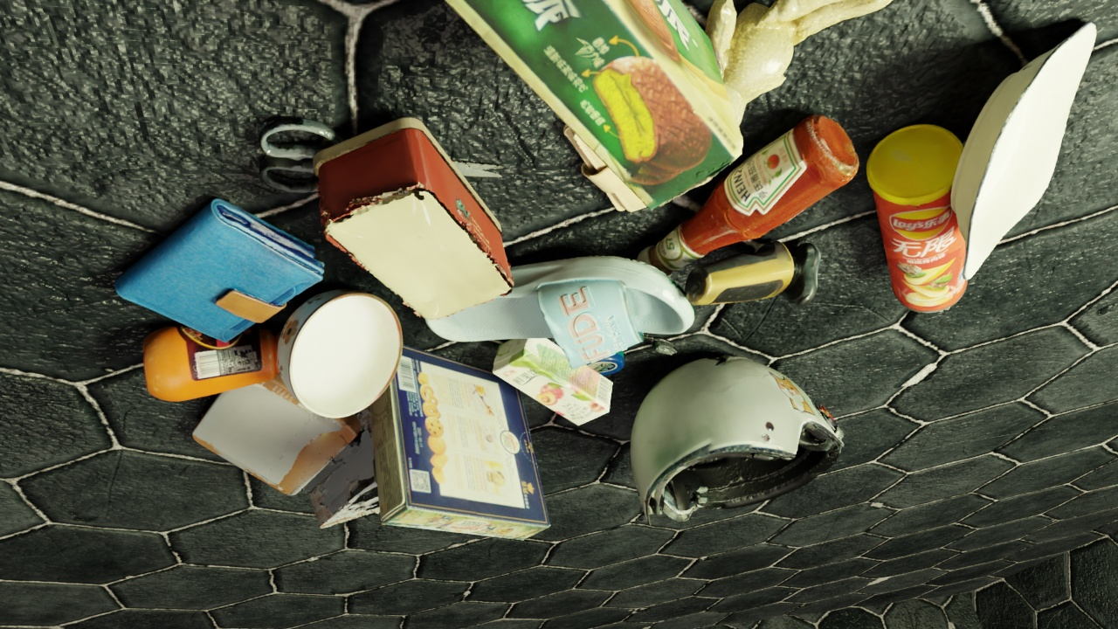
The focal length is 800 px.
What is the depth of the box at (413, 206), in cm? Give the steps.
Edges: (344, 141), (471, 307)
Physical span across the view ≈ 15.5 cm
Span in pixels = √((471 − 344)² + (307 − 141)²) = 209 px
Distance from the camera = focal length × physical span / span in pixels = 800 × 15.5 / 209 = 59.3 cm
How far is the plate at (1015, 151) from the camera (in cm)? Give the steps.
Edges: (1059, 45), (969, 279)
Physical span across the view ≈ 19.0 cm
Span in pixels = √((1059 − 969)² + (279 − 45)²) = 251 px
Distance from the camera = focal length × physical span / span in pixels = 800 × 19.0 / 251 = 60.6 cm
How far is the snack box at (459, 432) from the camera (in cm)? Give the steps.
Edges: (459, 363), (459, 533)
Physical span across the view ≈ 17.2 cm
Span in pixels = 533 − 363 = 170 px
Distance from the camera = focal length × physical span / span in pixels = 800 × 17.2 / 170 = 80.9 cm
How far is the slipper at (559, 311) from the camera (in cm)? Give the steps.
Edges: (434, 333), (685, 297)
Physical span across the view ≈ 22.6 cm
Span in pixels = √((685 − 434)² + (333 − 297)²) = 254 px
Distance from the camera = focal length × physical span / span in pixels = 800 × 22.6 / 254 = 71.2 cm
